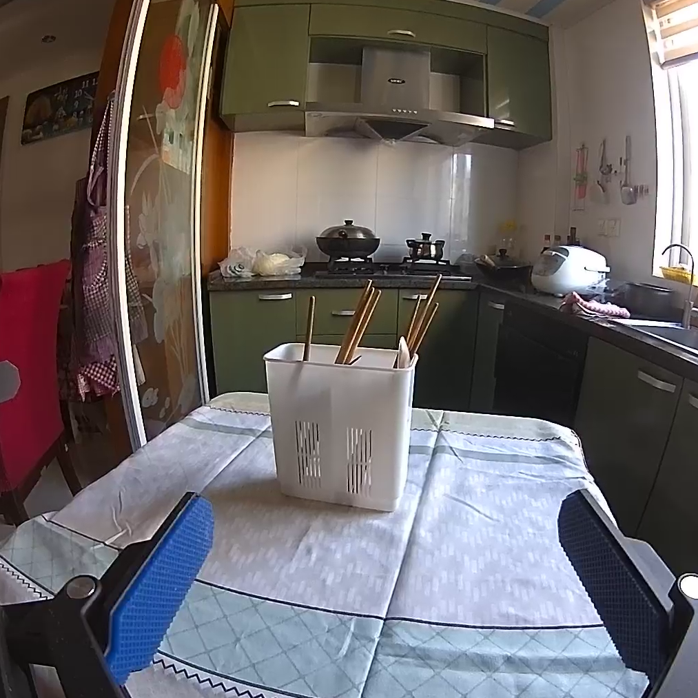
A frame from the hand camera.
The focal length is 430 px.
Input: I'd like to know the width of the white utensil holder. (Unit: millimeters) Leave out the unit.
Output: 136
